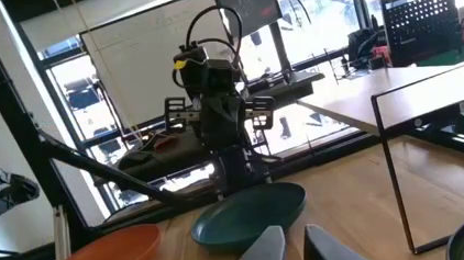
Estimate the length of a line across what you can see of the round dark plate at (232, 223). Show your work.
True span ≈ 19.3 cm
Edge pixels: (198, 243), (304, 189)
Span in pixels = √((304 - 198)² + (243 - 189)²) = 119 px
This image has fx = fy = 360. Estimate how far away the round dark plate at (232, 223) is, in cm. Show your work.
Distance = focal length × true span / span in pixels = 360 × 19.3 / 119 = 58.4 cm
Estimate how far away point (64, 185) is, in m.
0.74
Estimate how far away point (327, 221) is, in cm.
52.3
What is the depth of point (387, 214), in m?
0.48
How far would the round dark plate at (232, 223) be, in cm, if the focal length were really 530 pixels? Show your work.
Distance = focal length × true span / span in pixels = 530 × 19.3 / 119 = 86.0 cm
